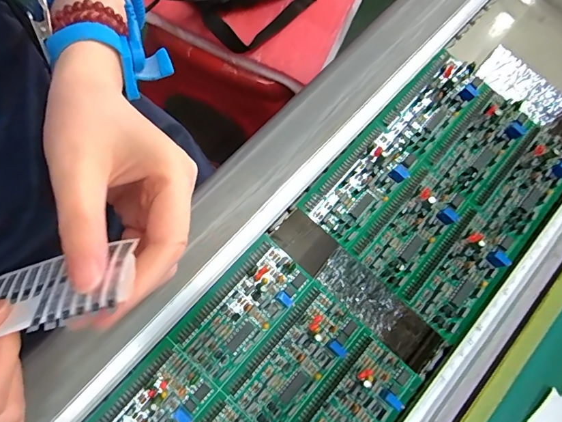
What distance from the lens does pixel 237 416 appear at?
0.222 m

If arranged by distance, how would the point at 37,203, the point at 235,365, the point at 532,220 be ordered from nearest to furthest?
the point at 235,365 < the point at 532,220 < the point at 37,203

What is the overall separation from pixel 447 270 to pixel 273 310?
0.375ft

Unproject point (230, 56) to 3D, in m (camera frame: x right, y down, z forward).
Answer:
(-0.077, -0.231, 0.594)

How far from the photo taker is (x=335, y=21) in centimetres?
62.0

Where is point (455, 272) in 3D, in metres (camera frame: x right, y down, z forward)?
(0.109, 0.038, 0.264)

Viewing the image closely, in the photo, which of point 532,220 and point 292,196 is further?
point 532,220

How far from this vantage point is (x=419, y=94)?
29.7 cm

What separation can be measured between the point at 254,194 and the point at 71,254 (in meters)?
0.116

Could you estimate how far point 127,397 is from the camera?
21.4 centimetres

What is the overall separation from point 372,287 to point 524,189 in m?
0.134

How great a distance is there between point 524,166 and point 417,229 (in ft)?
0.301

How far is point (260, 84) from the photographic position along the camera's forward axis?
61.4cm

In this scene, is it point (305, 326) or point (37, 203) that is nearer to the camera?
point (305, 326)

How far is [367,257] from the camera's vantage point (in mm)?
258

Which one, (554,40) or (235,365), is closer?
(235,365)

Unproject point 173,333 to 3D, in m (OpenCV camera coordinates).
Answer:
(-0.062, 0.070, 0.225)

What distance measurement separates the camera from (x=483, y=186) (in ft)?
0.925

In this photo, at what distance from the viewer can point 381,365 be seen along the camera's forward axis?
9.52 inches

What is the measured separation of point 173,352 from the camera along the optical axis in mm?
223

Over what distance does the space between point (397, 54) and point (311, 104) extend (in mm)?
77

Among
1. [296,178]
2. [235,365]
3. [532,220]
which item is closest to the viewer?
[235,365]

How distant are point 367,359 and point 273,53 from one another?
0.476m
